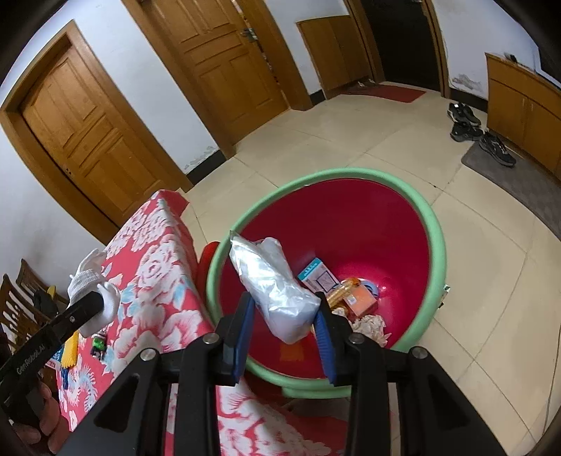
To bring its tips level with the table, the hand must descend 0.022m.
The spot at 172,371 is 0.081m above the table.
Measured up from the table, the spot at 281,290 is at 0.043m.
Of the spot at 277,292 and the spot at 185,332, the spot at 185,332 is lower.
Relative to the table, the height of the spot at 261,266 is 0.048m.
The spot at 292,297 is 0.042m above the table.
